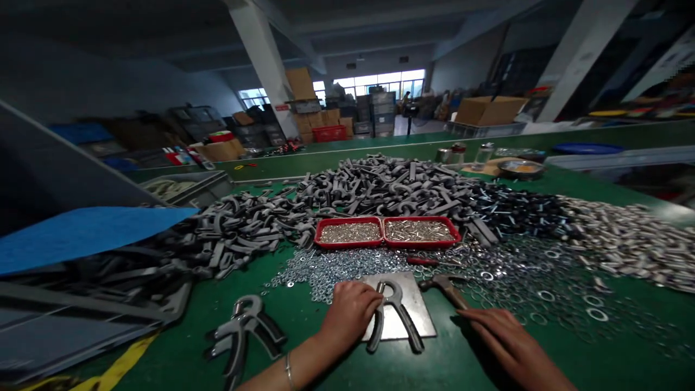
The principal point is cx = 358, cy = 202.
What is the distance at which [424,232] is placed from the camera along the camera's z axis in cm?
49.5

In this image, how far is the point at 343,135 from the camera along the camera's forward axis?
11.866 feet

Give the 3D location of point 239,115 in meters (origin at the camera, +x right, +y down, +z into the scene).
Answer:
(-2.531, -2.461, 3.603)

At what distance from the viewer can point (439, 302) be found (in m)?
0.369

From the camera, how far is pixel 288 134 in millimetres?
4184

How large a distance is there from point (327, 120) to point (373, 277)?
13.679 ft

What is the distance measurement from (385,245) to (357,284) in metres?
0.188

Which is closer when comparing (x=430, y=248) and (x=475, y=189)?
(x=430, y=248)

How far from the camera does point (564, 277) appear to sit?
0.388m

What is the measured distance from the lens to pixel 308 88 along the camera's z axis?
10.412 feet

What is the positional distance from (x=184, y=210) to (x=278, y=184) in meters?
0.533

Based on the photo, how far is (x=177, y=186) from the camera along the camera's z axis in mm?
921

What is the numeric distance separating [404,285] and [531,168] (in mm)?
954

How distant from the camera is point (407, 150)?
153.0cm

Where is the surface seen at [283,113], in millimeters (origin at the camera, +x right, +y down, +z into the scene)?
(-1663, -2642, 3792)

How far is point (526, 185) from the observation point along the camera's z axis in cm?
73.9

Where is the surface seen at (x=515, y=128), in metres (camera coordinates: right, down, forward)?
(1.357, -0.848, 1.451)

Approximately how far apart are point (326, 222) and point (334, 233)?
57 mm

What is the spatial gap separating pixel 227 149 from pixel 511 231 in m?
2.096
